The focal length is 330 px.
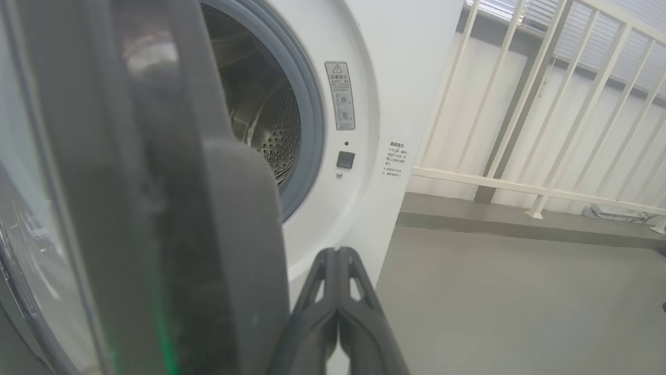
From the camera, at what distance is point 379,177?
1.483 feet

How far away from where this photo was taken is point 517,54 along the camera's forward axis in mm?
1260

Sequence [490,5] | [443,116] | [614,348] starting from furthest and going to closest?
[443,116] > [490,5] > [614,348]

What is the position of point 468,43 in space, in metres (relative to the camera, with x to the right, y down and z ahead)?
(0.499, -0.532, 1.241)

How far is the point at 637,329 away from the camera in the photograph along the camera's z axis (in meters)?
0.997

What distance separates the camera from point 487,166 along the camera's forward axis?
59.02 inches

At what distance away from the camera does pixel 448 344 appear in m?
0.803

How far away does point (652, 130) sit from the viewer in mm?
1430

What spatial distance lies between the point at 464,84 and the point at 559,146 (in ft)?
1.755

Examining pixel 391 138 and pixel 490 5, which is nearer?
pixel 391 138

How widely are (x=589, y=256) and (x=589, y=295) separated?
388 mm

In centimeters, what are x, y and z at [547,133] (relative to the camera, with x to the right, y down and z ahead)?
(90.6, -22.9, 139.5)

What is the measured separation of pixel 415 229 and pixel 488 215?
39.3 centimetres

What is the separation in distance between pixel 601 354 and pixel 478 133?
2.930ft

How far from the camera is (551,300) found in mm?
1058

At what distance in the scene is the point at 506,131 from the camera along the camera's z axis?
139.9cm

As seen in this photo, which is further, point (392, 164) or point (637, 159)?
point (637, 159)
